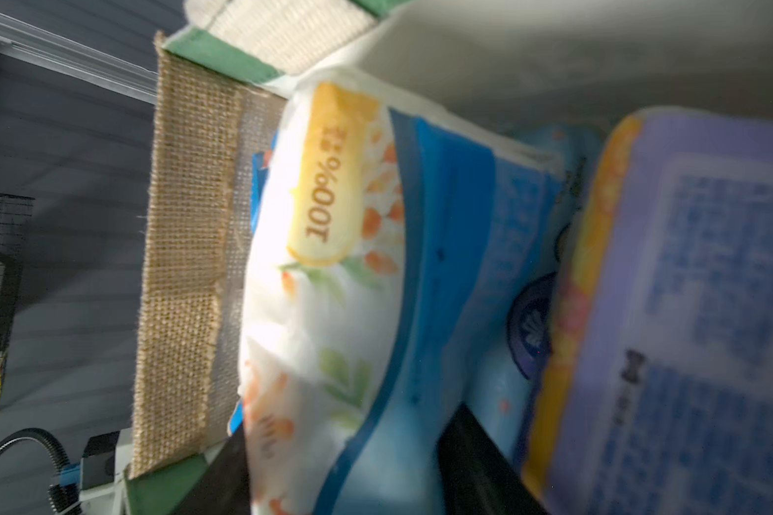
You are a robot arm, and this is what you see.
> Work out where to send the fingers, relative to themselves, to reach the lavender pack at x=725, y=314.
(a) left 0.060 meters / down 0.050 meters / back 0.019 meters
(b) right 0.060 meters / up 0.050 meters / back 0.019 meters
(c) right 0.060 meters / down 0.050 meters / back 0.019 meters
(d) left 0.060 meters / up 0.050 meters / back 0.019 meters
b
